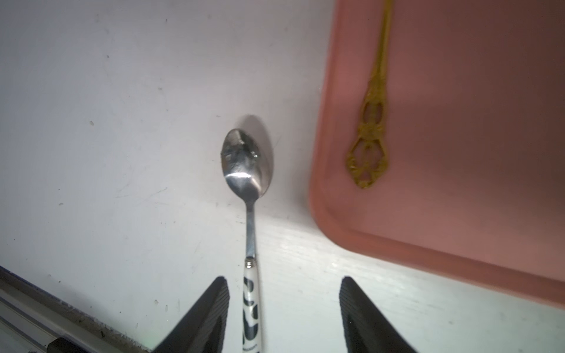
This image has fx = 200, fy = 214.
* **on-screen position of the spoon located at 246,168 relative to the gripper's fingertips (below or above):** above
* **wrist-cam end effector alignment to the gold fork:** right 5.4 cm and up 3.2 cm
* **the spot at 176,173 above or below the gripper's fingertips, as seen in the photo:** above
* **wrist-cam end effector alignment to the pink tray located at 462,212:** right 10.7 cm and up 1.6 cm
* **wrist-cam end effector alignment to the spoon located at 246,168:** left 2.7 cm and up 2.9 cm
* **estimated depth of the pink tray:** 11.9 cm
